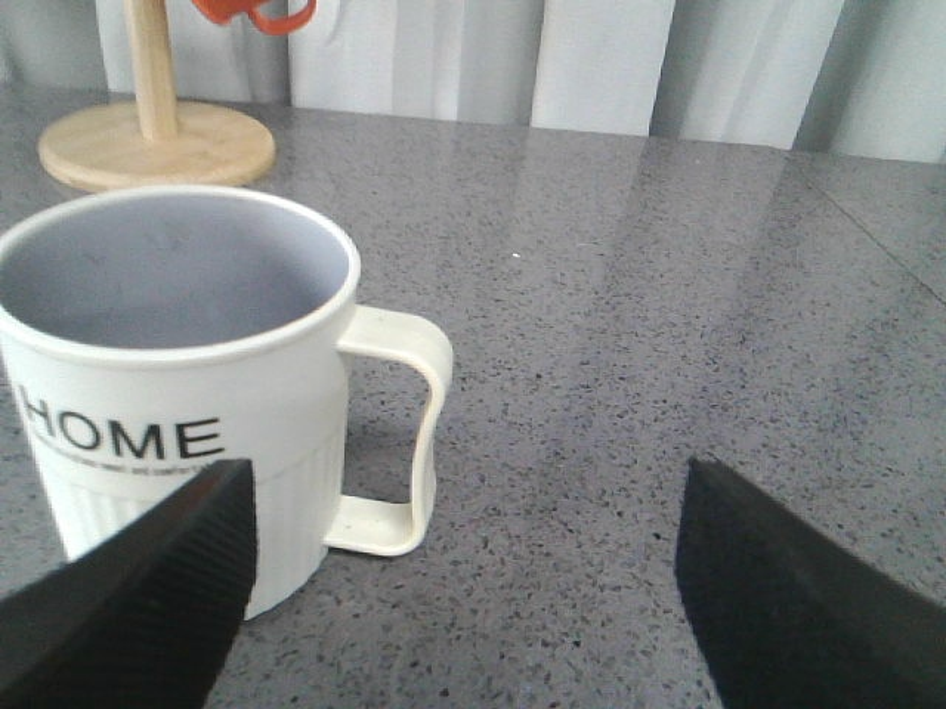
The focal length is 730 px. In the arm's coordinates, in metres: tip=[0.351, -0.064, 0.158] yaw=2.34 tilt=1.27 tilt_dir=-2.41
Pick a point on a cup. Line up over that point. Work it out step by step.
Cup: pixel (178, 383)
Spot straight below the gripper: below the image
Offset right in the image ≈ -0.060 m
Offset up in the image ≈ 0.037 m
Image right, in the arm's axes = (cos(yaw), sin(yaw)) = (cos(2.34), sin(2.34)) = (-0.696, 0.718)
Image up, in the arm's axes = (-sin(yaw), cos(yaw)) = (-0.718, -0.696)
Move = offset right * image right + offset up * image up = -0.060 * (-0.696, 0.718) + 0.037 * (-0.718, -0.696) = (0.015, -0.069) m
Target = tip + move = (0.351, -0.064) + (0.015, -0.069) = (0.366, -0.133) m
Length of the move = sqrt(0.015^2 + (-0.069)^2) = 0.071 m
Already lined up (within 0.02 m)? 0.071 >= 0.02, so no
